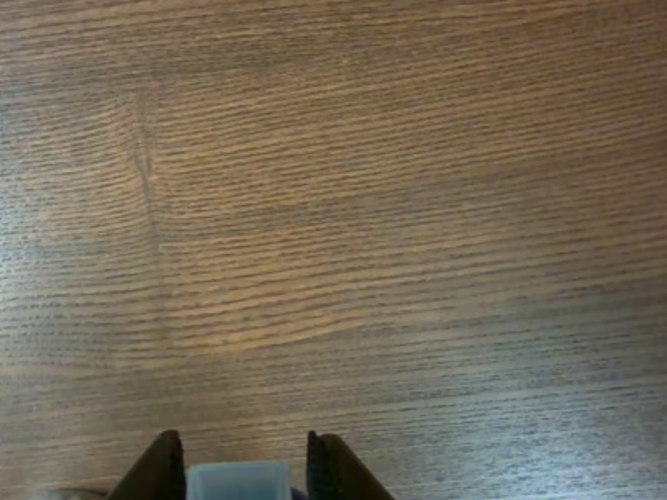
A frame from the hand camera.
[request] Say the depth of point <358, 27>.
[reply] 19.5 centimeters.
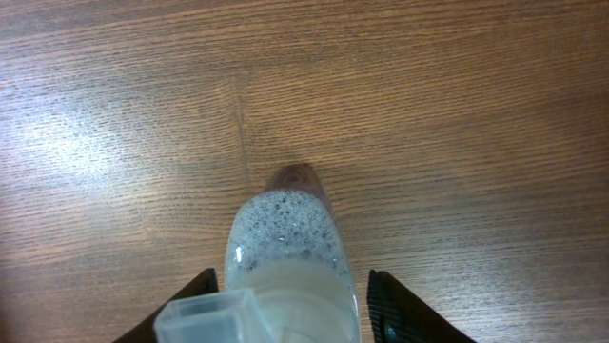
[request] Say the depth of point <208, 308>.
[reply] 7.4 centimeters.
